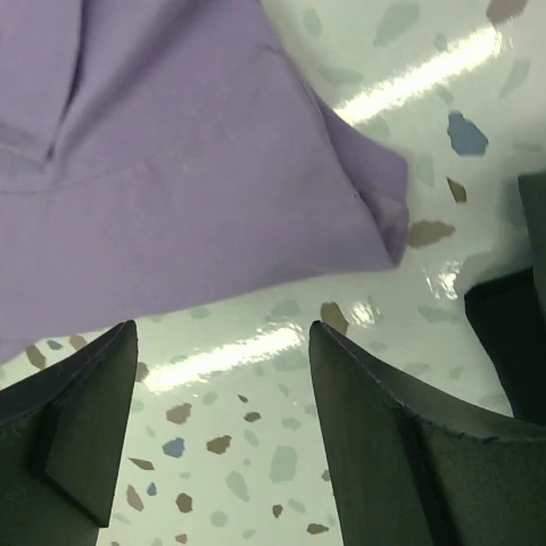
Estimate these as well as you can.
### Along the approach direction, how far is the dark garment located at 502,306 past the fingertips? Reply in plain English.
It's 0.8 in.

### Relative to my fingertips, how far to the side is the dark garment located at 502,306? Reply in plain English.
4.3 in right or so.

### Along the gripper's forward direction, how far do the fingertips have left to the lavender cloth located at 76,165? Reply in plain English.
Something like 5.2 in.

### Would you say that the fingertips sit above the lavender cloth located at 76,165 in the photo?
No.

